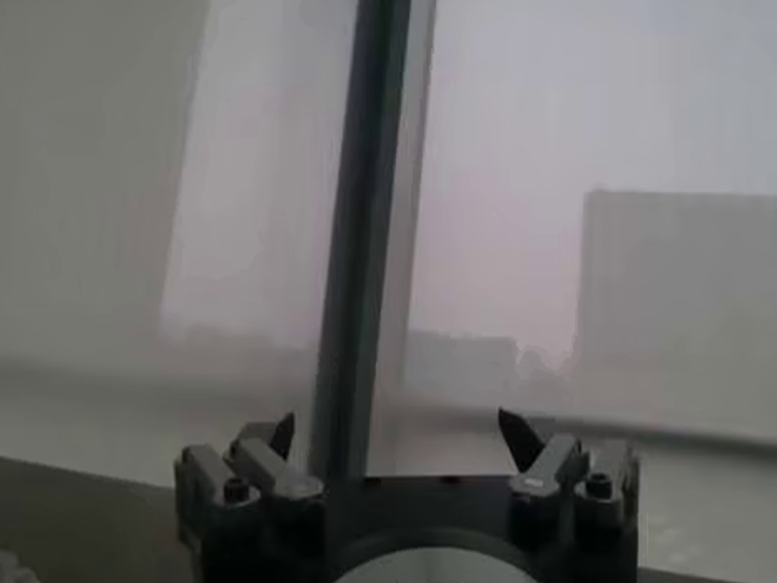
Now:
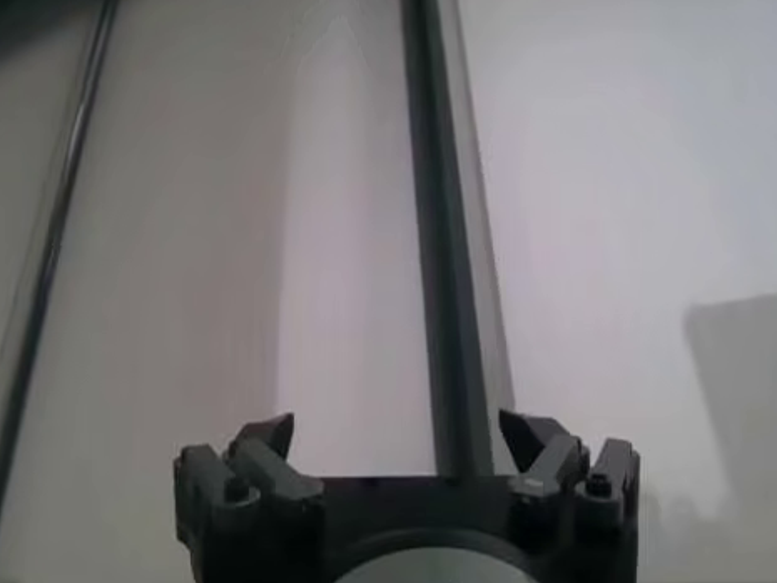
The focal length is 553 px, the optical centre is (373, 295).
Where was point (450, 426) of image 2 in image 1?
[351, 244]
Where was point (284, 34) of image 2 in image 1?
out of view
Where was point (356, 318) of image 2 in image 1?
[273, 113]
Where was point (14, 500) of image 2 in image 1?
out of view
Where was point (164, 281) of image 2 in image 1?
[49, 25]
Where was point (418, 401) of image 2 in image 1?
[324, 214]
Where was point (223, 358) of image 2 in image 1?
[115, 131]
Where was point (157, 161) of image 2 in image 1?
out of view
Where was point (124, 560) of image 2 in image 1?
out of view
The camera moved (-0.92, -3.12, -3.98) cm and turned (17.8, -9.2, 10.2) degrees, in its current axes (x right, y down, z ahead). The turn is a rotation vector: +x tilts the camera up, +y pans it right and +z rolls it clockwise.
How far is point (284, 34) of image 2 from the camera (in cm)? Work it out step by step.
In image 1: out of view, so can't triangulate
Estimated depth: about 155.0 cm
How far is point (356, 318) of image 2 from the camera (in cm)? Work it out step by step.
In image 1: (273, 113)
Lens distortion: small
With the camera's turn undone = (273, 113) rotated by (-17.8, 9.2, -10.2) degrees = (352, 303)
Shift in y = 303 - 318 = -15 px
Pixels from centre = 303 - 295 = 8 px
Depth = (focal length * move down - pixels from centre * move ahead) / shift = (553 * (-3.12) - 8 * (-3.98)) / (-15) = (-1725.36 - (-31.84)) / (-15) = -1693.52 / (-15) = 112.9 cm
